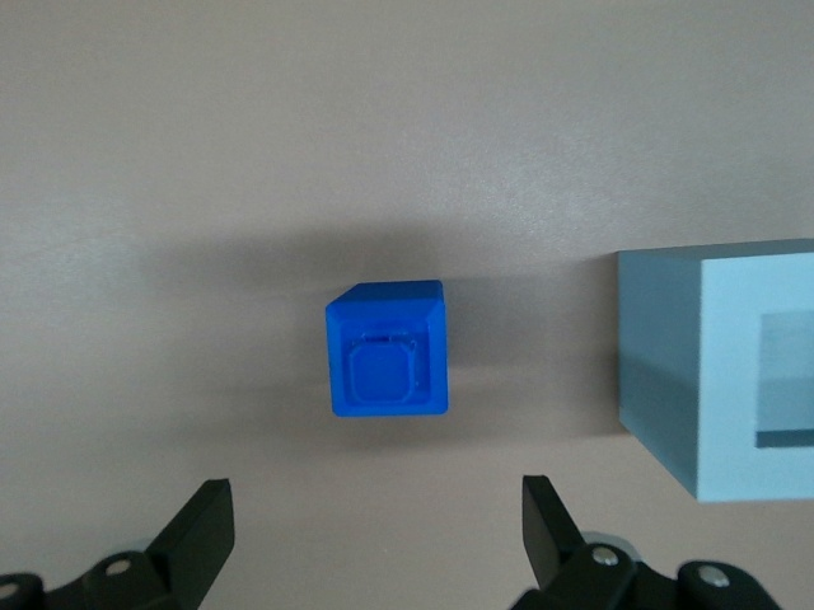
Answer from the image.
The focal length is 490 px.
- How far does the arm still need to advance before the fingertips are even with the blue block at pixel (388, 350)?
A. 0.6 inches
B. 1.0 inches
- B
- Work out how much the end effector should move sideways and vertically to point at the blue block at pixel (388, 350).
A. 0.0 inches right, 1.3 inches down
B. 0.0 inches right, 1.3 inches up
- B
